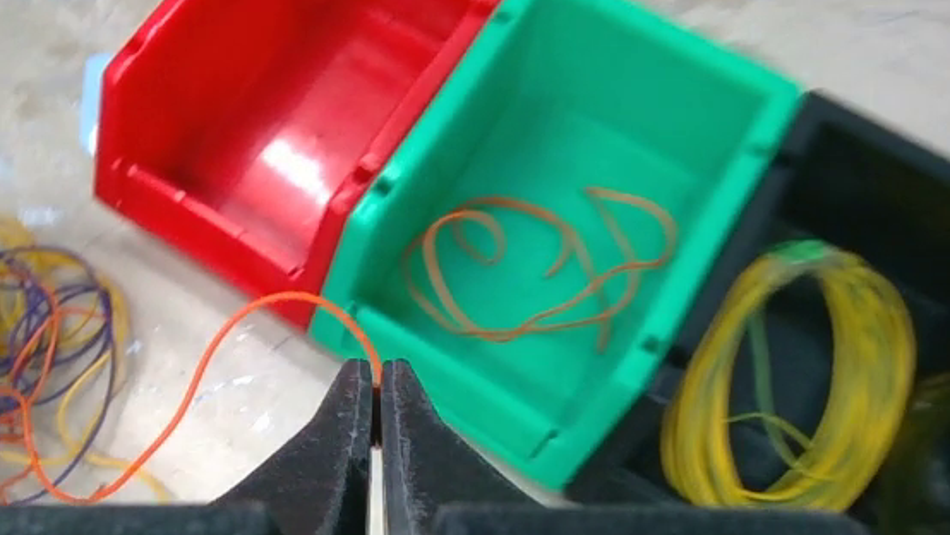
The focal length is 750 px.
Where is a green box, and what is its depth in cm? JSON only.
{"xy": [595, 98], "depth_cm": 34.9}
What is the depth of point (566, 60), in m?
0.337
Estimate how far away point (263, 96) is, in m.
0.383
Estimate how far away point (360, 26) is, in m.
0.393
